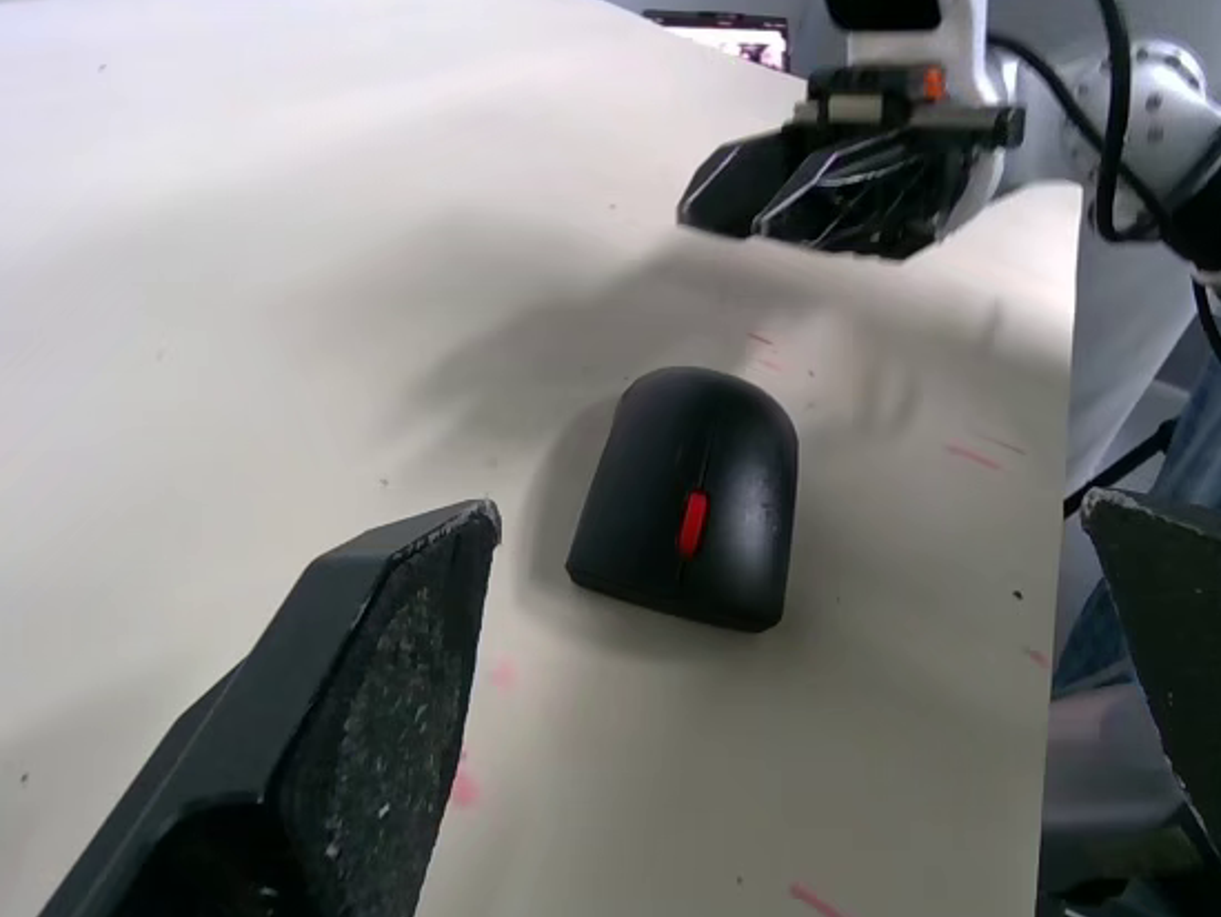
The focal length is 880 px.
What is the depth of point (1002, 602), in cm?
25.7
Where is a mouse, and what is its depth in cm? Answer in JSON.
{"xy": [682, 536], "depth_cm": 21.9}
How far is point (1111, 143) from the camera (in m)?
0.309
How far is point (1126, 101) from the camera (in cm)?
29.9
